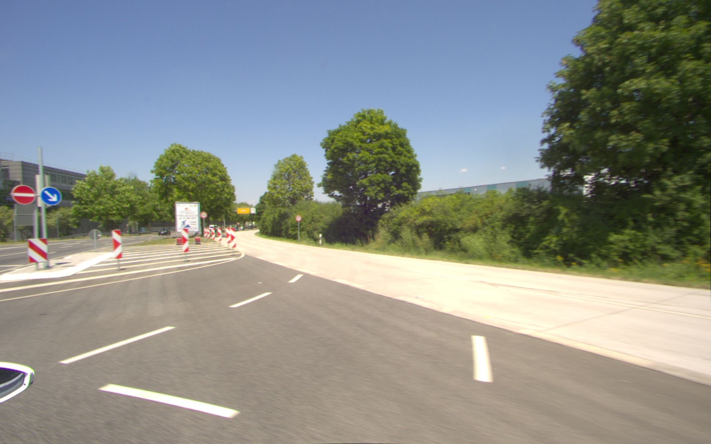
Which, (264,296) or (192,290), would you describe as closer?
(264,296)

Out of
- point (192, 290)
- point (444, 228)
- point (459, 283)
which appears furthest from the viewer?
point (444, 228)

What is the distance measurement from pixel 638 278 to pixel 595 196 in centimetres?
574

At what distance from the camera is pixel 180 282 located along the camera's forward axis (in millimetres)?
10152

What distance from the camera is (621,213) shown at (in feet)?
45.3

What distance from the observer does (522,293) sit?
27.5 ft

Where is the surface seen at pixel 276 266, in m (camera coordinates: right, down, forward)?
(-3.04, 1.39, 13.92)

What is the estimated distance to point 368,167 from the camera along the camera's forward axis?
2908 cm

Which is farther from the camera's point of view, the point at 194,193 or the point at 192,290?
the point at 194,193

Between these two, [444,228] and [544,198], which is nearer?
[544,198]

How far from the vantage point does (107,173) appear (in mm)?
73981

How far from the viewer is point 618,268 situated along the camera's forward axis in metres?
13.3

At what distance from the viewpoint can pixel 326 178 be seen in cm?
3379

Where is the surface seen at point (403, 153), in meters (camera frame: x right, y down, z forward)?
(3.94, -5.92, 29.79)

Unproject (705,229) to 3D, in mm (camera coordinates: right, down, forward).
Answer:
(11199, 14, 11642)

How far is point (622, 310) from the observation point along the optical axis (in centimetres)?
677

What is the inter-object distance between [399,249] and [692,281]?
1412cm

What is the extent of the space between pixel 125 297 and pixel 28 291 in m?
3.26

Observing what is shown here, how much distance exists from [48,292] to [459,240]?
18.1 metres

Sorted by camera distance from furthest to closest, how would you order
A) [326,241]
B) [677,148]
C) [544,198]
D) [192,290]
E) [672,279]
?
[326,241]
[544,198]
[677,148]
[672,279]
[192,290]

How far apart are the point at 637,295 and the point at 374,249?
667 inches

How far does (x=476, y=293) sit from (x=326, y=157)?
80.5 ft

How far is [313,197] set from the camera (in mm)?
55179
